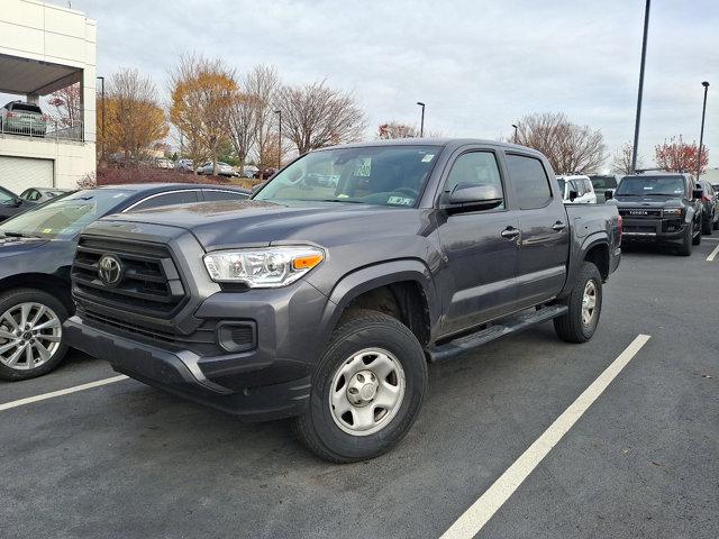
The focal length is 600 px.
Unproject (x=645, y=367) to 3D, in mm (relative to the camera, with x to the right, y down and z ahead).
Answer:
(2438, 838, 5094)

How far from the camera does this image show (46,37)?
2302cm

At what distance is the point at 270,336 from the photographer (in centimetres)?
278

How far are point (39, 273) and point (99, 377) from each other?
94 cm

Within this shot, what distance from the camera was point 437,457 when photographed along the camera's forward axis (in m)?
3.41

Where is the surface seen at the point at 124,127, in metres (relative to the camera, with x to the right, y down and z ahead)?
(-12.51, -7.55, 31.73)

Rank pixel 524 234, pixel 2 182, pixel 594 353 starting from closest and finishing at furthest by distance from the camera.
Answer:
pixel 524 234 < pixel 594 353 < pixel 2 182

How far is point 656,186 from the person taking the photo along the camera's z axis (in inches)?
573

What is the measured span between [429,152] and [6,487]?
3169mm

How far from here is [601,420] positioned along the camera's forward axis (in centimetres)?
394

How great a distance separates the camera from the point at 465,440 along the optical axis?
363cm

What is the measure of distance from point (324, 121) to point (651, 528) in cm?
3556

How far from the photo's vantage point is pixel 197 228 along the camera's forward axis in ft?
9.77

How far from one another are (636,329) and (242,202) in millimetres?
4635

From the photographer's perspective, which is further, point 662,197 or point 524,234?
point 662,197

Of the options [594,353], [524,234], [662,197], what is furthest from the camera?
[662,197]

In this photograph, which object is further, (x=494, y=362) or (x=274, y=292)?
(x=494, y=362)

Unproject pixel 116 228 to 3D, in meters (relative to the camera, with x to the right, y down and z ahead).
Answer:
(-1.33, -0.23, 3.28)

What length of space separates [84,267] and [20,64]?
25.1 meters

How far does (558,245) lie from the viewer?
505cm

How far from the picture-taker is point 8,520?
9.08 feet

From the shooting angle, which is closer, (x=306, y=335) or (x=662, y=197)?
(x=306, y=335)

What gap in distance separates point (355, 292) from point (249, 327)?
61 centimetres
